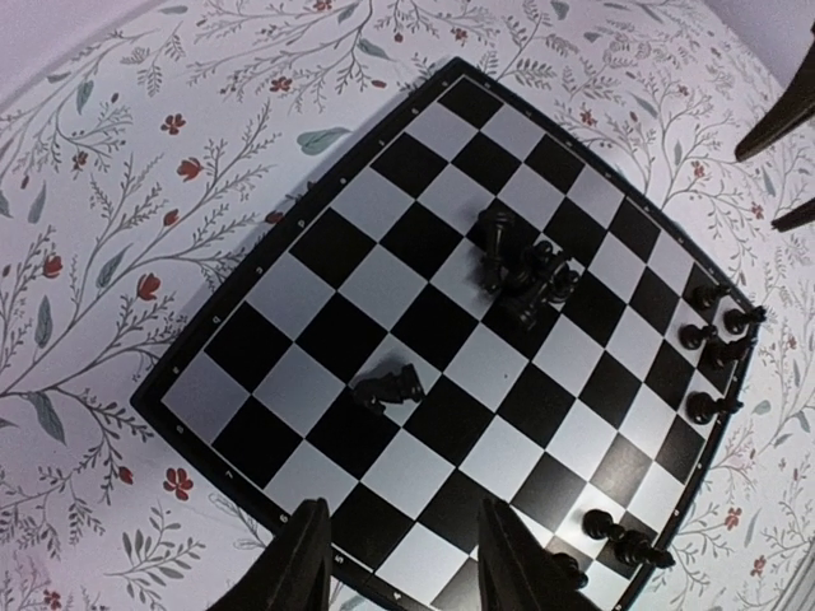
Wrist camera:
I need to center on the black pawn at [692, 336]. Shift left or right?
That's right.
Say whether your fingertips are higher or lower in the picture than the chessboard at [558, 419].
In the picture, the fingertips appear lower than the chessboard at [558, 419].
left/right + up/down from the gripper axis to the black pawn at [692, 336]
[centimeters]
It's 16.8 centimeters right and 2.6 centimeters down in the gripper's frame.
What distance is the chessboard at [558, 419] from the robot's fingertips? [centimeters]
Close to 13.3 centimeters.
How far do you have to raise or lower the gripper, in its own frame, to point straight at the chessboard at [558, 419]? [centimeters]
Go 5.4 centimeters down.
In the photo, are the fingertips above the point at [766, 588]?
Yes.
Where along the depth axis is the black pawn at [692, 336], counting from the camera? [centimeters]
Close to 21.7 centimeters.
